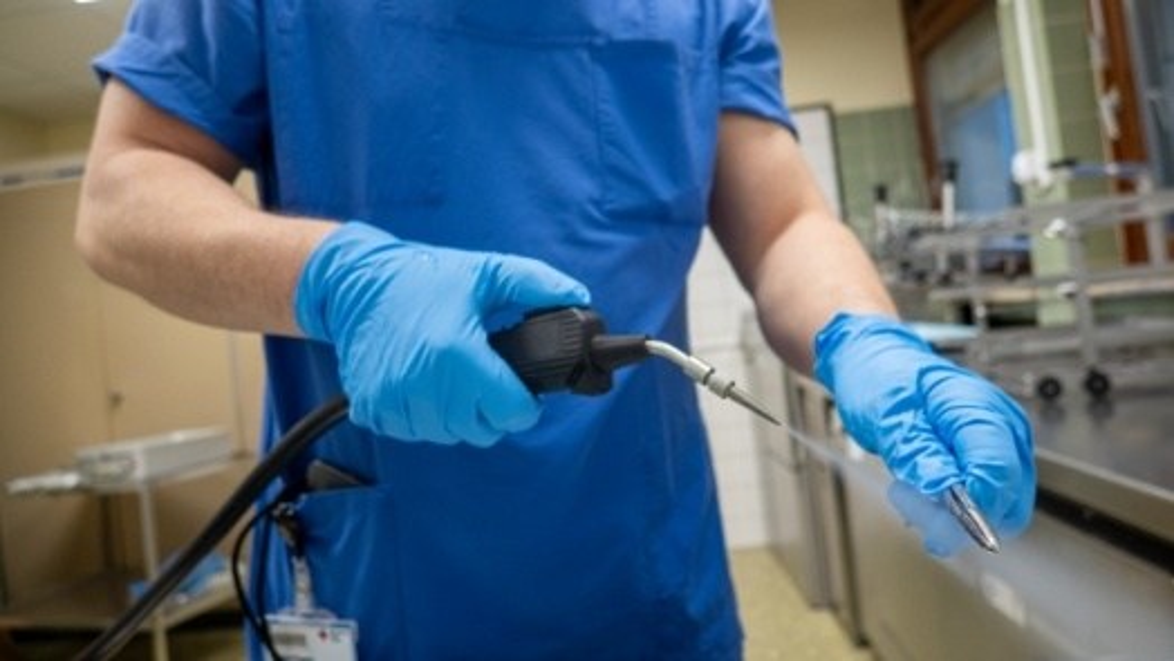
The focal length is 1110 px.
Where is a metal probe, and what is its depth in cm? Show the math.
Position in the image: (709, 377)
Edge pixels: (646, 341), (780, 422)
Span in pixels = √((780 − 646)² + (422 − 341)²) = 157 px
Physical span ≈ 9.1 cm
Distance = focal length × physical span / span in pixels = 1110 × 9.1 / 157 = 64.3 cm
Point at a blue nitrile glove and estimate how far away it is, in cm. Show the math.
Position in the image: (424, 332)
Edge pixels: (303, 274), (538, 402)
Span in pixels = √((538 − 303)² + (402 − 274)²) = 268 px
Physical span ≈ 15.5 cm
Distance = focal length × physical span / span in pixels = 1110 × 15.5 / 268 = 64.2 cm
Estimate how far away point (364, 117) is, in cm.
76.5
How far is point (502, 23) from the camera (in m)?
0.798
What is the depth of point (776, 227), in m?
0.948
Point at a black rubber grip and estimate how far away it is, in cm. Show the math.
Position in the image: (554, 350)
Edge pixels: (491, 334), (610, 370)
Span in pixels = √((610 − 491)² + (370 − 334)²) = 124 px
Physical span ≈ 6.9 cm
Distance = focal length × physical span / span in pixels = 1110 × 6.9 / 124 = 61.8 cm
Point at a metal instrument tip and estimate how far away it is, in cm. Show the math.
Position in the image: (971, 518)
Edge pixels: (951, 485), (995, 552)
Span in pixels = √((995 − 951)² + (552 − 485)²) = 80 px
Physical span ≈ 4.2 cm
Distance = focal length × physical span / span in pixels = 1110 × 4.2 / 80 = 58.3 cm
